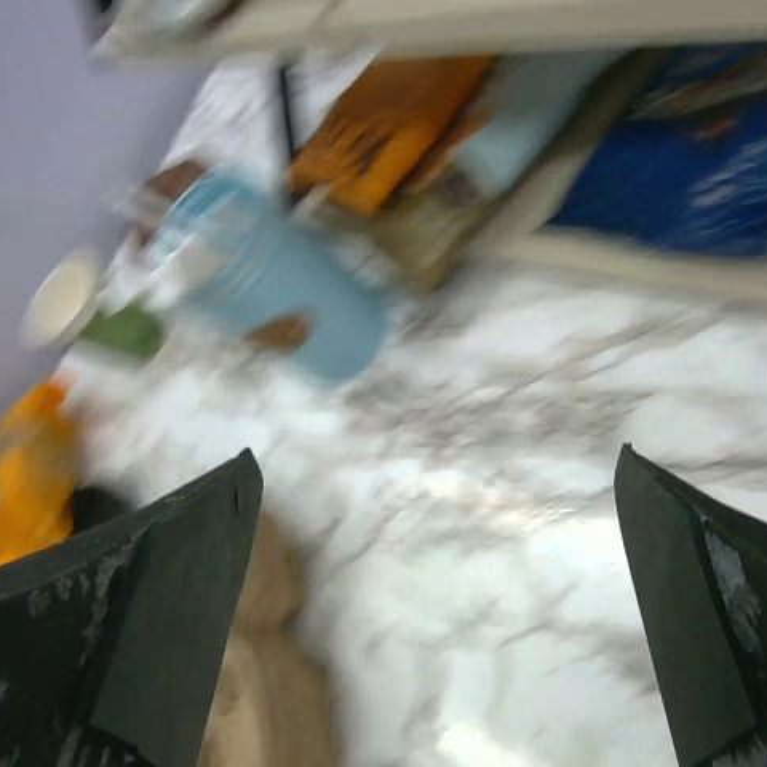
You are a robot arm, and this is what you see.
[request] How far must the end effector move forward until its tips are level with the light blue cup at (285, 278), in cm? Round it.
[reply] 25 centimetres
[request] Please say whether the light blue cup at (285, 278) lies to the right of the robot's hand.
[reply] Nope
